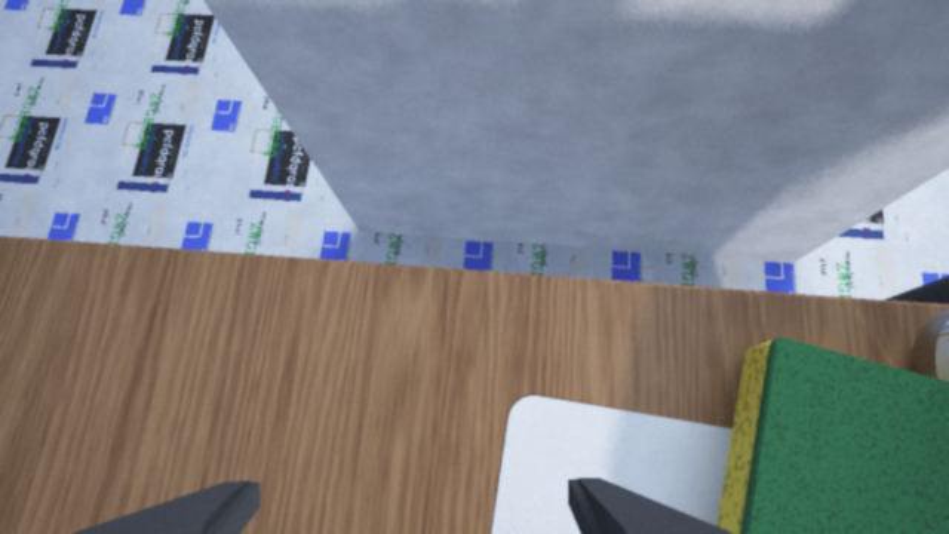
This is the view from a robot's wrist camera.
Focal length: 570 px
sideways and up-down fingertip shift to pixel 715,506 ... Right: 11 cm, down: 5 cm
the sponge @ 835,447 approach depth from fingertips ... 7 cm
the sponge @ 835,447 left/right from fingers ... Right: 15 cm
